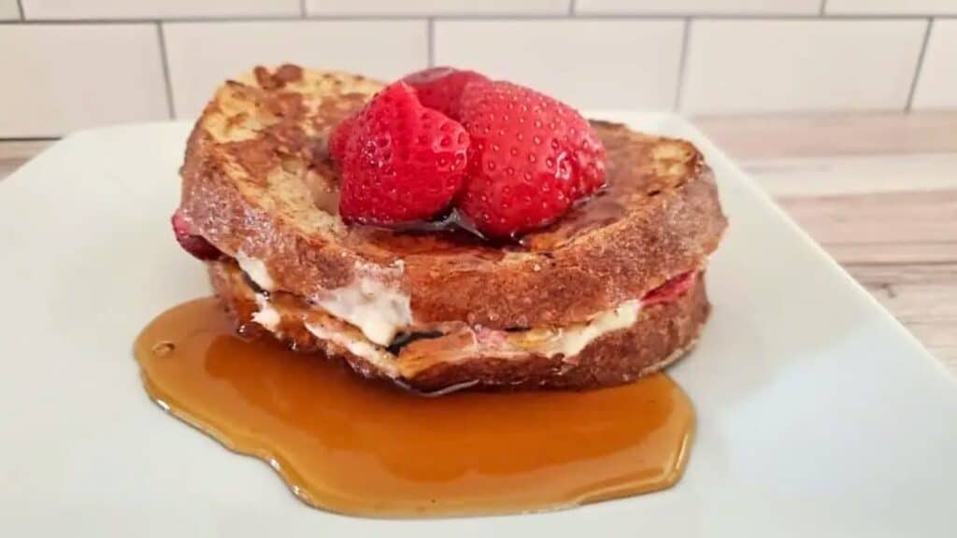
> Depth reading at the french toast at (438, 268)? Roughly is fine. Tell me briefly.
Looks like 32 centimetres.
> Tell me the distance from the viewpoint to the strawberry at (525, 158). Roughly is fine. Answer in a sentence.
I'd say 32 centimetres.
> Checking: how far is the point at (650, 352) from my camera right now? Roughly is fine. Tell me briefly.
34 centimetres, roughly.
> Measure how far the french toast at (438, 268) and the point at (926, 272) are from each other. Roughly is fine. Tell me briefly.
Best guess: 15 centimetres.
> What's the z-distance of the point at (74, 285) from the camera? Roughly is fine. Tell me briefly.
36 centimetres, roughly.
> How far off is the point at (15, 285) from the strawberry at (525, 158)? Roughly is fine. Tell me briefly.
Best guess: 13 centimetres.
